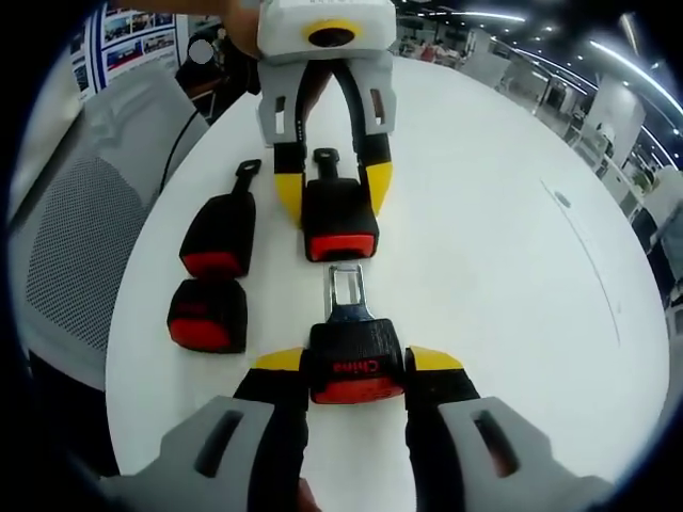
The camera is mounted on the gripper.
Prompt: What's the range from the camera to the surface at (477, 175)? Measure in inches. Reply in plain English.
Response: The depth is 9.7 inches.

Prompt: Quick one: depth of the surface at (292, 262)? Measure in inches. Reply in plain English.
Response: 6.6 inches or so.

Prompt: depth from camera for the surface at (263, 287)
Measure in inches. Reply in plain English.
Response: About 6.0 inches.

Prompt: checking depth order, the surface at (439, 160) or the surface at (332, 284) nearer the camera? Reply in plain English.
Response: The surface at (332, 284) sits closer.

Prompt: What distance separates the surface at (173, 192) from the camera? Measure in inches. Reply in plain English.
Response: 8.3 inches, roughly.

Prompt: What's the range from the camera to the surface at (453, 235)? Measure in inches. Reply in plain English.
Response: Roughly 7.6 inches from the viewpoint.

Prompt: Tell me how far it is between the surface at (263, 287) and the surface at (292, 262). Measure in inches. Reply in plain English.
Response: Approximately 1.2 inches.

